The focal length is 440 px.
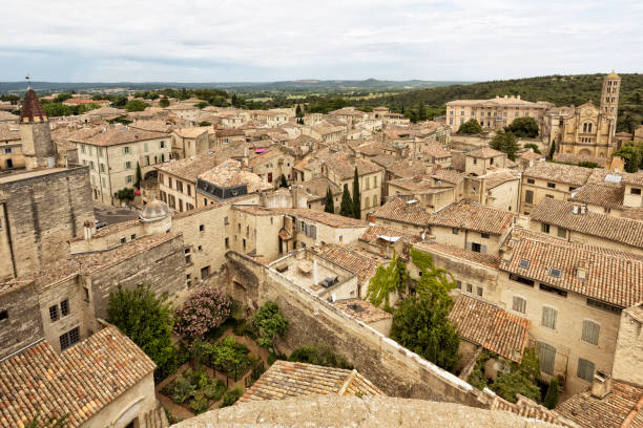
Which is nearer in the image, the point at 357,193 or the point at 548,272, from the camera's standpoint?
the point at 548,272

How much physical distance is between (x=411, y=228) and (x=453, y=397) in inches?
737

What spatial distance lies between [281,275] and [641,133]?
83.2 meters

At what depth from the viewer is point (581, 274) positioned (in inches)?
817

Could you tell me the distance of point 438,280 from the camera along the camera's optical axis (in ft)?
84.7

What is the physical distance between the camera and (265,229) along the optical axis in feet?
106

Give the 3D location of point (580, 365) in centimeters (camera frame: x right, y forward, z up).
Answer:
(1247, 2117, -731)

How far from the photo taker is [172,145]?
64.8 m

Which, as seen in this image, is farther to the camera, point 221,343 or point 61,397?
point 221,343

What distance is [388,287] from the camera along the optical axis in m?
26.7

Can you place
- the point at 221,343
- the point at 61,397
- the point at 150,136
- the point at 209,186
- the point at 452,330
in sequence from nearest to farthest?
1. the point at 61,397
2. the point at 452,330
3. the point at 221,343
4. the point at 209,186
5. the point at 150,136

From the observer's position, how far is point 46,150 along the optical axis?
36.3 m

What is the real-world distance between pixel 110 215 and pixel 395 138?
47.9 m

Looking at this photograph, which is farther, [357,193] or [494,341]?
[357,193]

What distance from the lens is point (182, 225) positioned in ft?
97.9

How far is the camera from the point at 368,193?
5206 cm

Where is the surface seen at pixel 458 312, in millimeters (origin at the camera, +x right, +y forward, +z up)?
(7374, 23656, -5283)

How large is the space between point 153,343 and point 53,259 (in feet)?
53.6

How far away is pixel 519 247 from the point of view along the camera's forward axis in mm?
23578

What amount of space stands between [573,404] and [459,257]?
32.2 ft

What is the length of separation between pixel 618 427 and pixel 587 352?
20.4 feet

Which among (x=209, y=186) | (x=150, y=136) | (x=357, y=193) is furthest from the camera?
(x=150, y=136)

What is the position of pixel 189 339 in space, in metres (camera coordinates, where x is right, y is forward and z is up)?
(-7.83, 26.12, -7.46)
